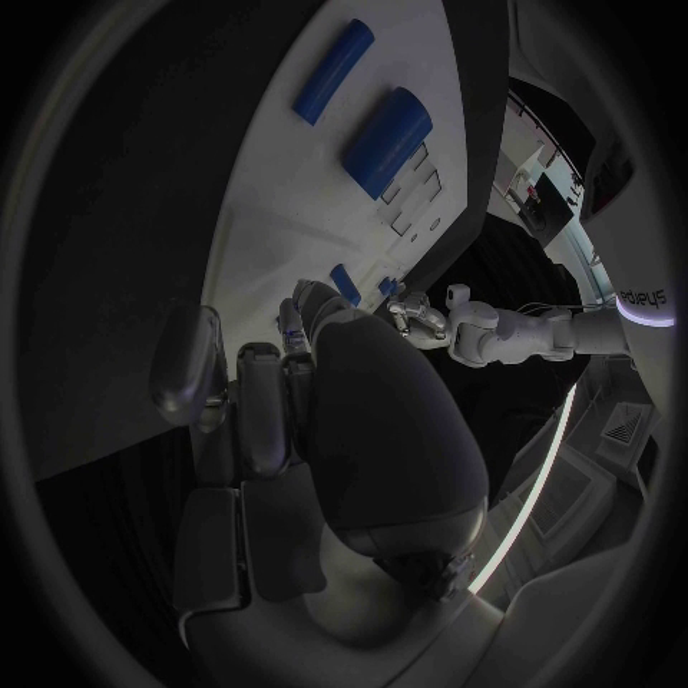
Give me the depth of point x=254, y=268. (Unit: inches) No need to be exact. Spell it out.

Five inches

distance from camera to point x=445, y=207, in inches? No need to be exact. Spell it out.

Ten inches

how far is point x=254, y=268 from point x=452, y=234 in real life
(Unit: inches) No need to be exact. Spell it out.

Eighteen inches

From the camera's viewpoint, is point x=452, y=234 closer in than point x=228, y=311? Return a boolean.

False

